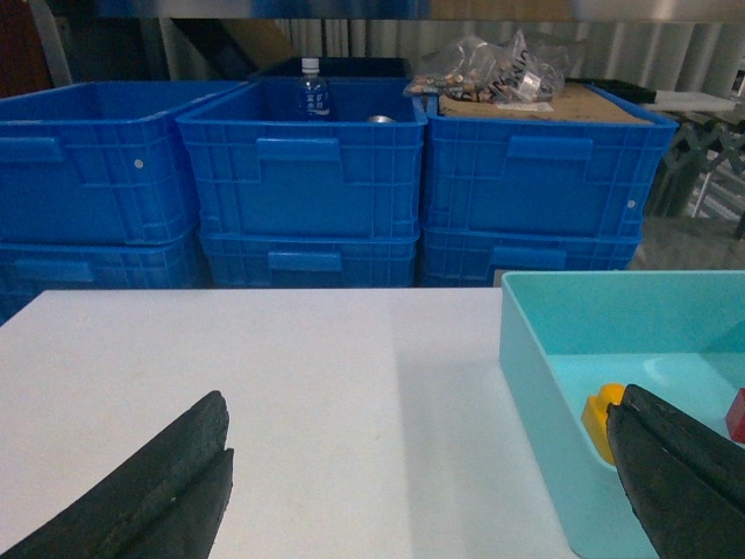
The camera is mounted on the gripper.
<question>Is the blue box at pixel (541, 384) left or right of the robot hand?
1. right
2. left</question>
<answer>1</answer>
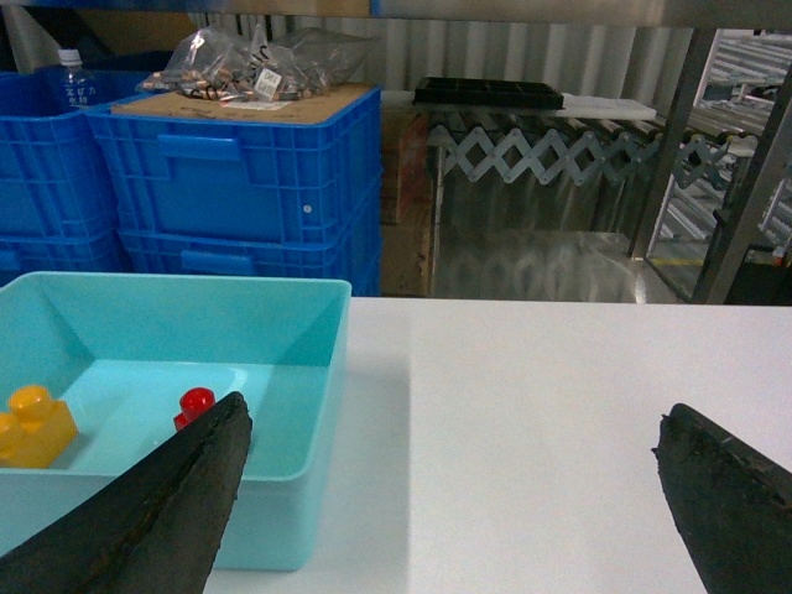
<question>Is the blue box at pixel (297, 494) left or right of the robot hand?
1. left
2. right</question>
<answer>1</answer>
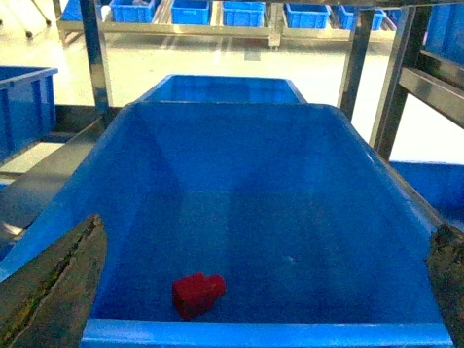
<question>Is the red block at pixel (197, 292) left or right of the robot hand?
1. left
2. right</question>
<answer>1</answer>
